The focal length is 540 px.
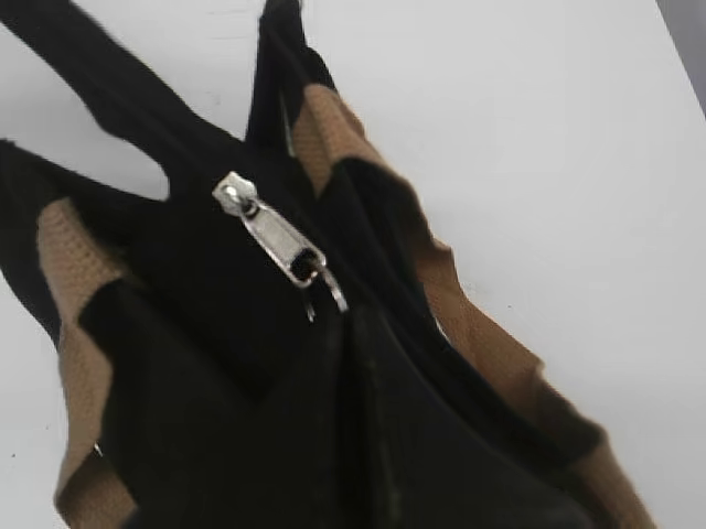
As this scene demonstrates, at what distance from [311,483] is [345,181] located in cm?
10.0

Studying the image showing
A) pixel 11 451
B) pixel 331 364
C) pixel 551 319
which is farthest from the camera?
pixel 551 319

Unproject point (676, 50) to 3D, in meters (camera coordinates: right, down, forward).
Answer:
(0.254, -0.154, 0.431)

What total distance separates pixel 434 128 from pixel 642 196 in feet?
0.484

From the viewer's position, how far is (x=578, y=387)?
308 millimetres

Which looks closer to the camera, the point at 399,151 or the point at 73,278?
the point at 73,278

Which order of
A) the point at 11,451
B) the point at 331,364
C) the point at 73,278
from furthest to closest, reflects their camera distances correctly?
the point at 11,451, the point at 73,278, the point at 331,364

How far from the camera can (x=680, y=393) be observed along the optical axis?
31.1cm

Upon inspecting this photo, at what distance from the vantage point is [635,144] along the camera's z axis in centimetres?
38.7

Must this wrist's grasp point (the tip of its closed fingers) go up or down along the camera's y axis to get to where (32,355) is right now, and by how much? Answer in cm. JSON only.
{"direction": "down", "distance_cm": 3.3}

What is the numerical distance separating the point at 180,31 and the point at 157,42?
19 millimetres

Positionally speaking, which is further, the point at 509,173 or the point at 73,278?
the point at 509,173

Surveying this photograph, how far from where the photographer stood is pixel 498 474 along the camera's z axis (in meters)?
0.064

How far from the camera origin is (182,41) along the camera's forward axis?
38.9 centimetres

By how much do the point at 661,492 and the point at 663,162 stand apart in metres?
0.218

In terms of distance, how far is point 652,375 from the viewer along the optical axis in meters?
0.315

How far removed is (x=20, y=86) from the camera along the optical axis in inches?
14.09

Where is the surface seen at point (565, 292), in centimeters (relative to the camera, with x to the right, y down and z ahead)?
(12.9, 2.9, 33.3)

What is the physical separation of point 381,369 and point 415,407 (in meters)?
0.012

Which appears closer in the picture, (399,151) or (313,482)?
(313,482)

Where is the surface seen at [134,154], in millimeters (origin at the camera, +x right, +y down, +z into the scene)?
(-140, -57, 345)

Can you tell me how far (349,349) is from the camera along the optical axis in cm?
10.7

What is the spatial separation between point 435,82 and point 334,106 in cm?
26.3

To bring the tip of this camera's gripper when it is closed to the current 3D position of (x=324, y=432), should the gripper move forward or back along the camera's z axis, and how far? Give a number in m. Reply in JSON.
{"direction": "back", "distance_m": 0.046}

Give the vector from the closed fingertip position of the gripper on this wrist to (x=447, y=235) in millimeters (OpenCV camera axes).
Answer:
(59, -31, 222)

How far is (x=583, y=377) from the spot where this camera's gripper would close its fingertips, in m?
0.236

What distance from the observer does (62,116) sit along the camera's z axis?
0.352 meters
